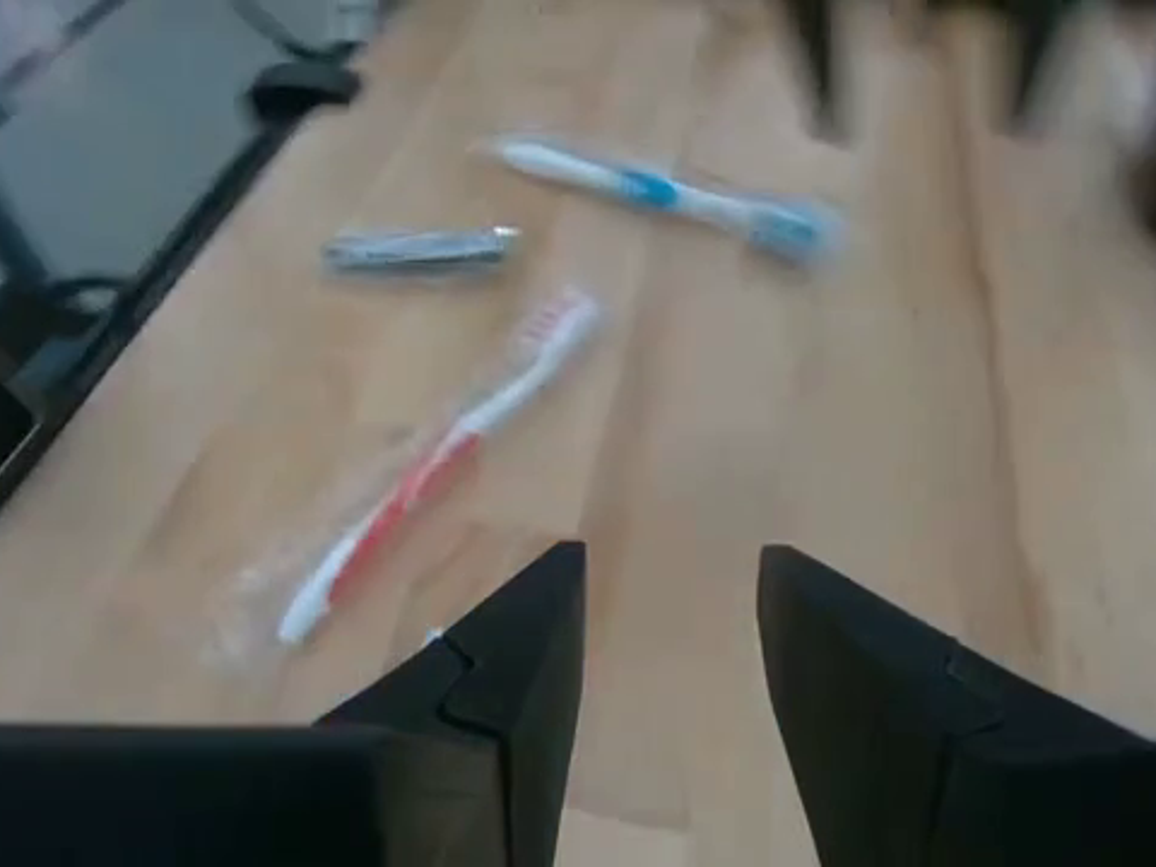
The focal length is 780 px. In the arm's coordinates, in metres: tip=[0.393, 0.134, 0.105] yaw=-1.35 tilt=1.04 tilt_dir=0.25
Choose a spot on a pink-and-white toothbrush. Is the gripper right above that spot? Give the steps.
Pink-and-white toothbrush: pixel (557, 328)
Going straight down, the gripper lands at: (674, 794)
Gap right in the image ~ -0.037 m
Gap up in the image ~ 0.166 m
Image right, in the arm's axes = (cos(yaw), sin(yaw)) = (cos(-1.35), sin(-1.35)) = (0.219, -0.976)
Image up, in the arm's axes = (-sin(yaw), cos(yaw)) = (0.976, 0.219)
Move = gap right * image right + gap up * image up = -0.037 * (0.219, -0.976) + 0.166 * (0.976, 0.219) = (0.154, 0.072) m
New position = tip + move = (0.393, 0.134) + (0.154, 0.072) = (0.547, 0.206) m
Distance to move = sqrt(0.154**2 + 0.072**2) = 0.170 m
Lined up (within 0.02 m)? 0.170 >= 0.02, so no
